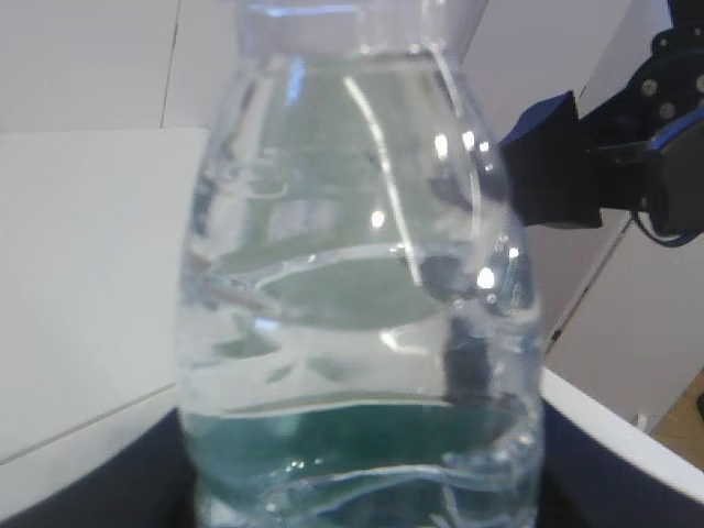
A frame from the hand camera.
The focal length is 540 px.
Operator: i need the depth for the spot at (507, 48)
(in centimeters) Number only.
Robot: 172.3
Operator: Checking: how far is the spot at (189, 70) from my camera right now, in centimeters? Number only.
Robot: 108.1
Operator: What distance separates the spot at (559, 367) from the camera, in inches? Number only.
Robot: 73.2
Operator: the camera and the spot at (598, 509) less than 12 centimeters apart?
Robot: Yes
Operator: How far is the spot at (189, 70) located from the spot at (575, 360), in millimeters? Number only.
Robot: 1498
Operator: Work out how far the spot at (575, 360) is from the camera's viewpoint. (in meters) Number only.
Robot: 1.830
